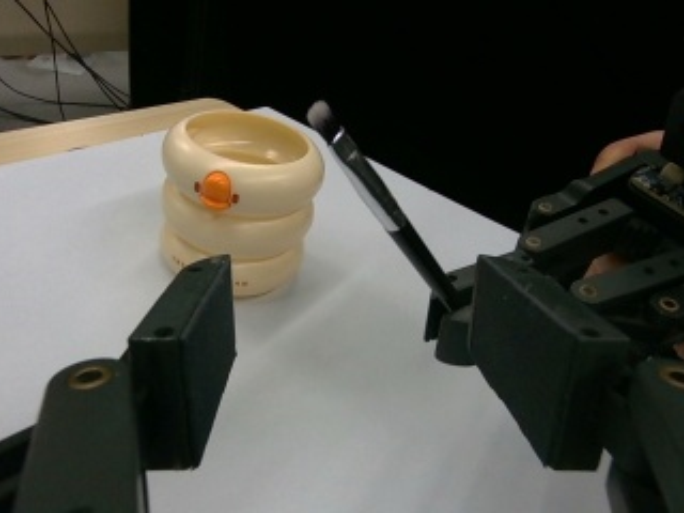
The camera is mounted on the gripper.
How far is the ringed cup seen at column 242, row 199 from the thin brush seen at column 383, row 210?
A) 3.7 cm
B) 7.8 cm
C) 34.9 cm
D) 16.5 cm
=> D
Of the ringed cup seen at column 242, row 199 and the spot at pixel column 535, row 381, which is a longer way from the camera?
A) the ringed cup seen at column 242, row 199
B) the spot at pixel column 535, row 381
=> A
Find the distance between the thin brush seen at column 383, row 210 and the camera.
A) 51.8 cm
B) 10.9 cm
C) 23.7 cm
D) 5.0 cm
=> B
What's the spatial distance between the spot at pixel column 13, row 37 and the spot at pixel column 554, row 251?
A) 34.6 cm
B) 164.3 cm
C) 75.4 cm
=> B
